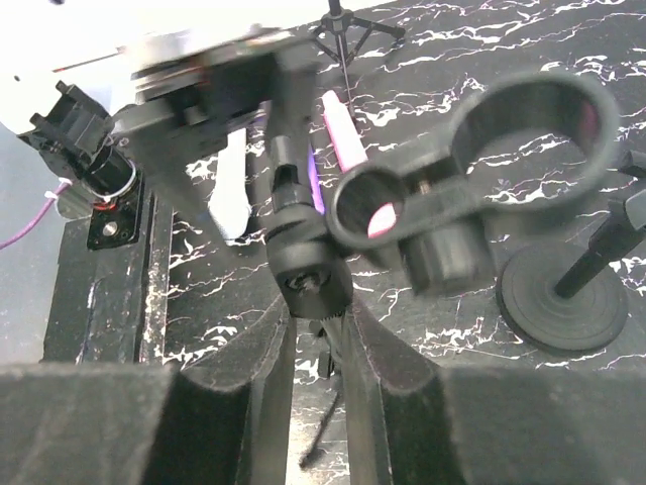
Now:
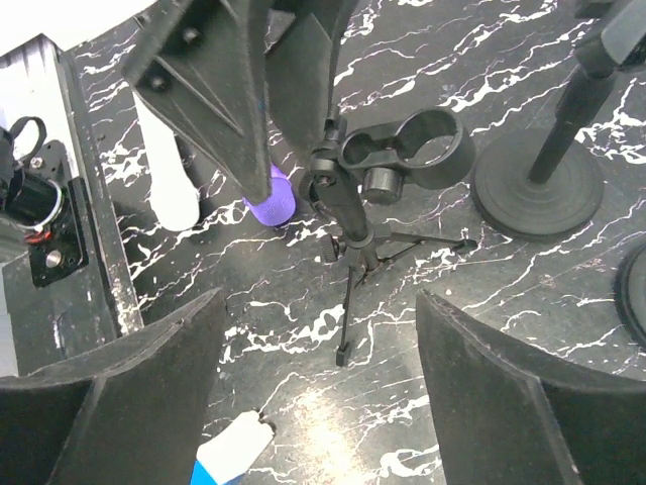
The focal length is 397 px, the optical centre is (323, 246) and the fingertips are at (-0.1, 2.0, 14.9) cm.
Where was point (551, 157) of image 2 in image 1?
[578, 277]
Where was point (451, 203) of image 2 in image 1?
[475, 290]
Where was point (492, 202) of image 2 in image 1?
[512, 300]
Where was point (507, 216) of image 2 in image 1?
[523, 318]
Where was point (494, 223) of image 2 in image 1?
[509, 321]
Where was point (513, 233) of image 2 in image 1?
[525, 336]
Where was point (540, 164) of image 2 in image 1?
[567, 280]
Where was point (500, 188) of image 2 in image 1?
[524, 290]
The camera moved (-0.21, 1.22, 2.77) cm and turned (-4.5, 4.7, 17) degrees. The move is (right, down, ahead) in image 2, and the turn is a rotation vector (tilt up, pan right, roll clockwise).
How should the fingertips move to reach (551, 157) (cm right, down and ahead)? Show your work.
In image 1: (578, 277)
Lens distortion: small
Corrected for the turn = (578, 277) rotated by (4.5, -4.7, -17) degrees = (529, 178)
Disparity in x = 529 - 551 = -22 px
Pixels from centre = 529 - 323 = 206 px
Depth = (focal length × move right - pixels from centre × move ahead) / disparity = (397 × (-0.21) - 206 × 2.77) / (-22) = (-83.37 - 570.62) / (-22) = -653.99 / (-22) = 29.7 cm
Right of the camera ≈ 17.3 cm
Down from the camera ≈ -6.8 cm
Offset = (right, down, depth) - fingertips = (17.3, -6.8, 29.7) - (-0.1, 2.0, 14.9) = (17.4, -8.8, 14.8) cm
Would closing now pinch that exact spot? no
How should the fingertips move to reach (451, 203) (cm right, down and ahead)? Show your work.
In image 1: (475, 290)
Lens distortion: small
Corrected for the turn = (475, 290) rotated by (4.5, -4.7, -17) degrees = (440, 218)
Disparity in y = 218 - 203 = 15 px
Pixels from centre = 218 - 246 = -28 px
Depth = (focal length × move down - pixels from centre × move ahead) / disparity = (397 × 1.22 - (-28) × 2.77) / 15 = (484.34 - (-77.56)) / 15 = 561.9 / 15 = 37.5 cm
Right of the camera = (x - centre x) × depth / focal length = (451 - 323) × 37.5 / 397 = 12.1 cm
Down from the camera = (y - centre y) × depth / focal length = (203 - 246) × 37.5 / 397 = -4.1 cm
Offset = (right, down, depth) - fingertips = (12.1, -4.1, 37.5) - (-0.1, 2.0, 14.9) = (12.2, -6.1, 22.6) cm
Would closing now pinch that exact spot? no
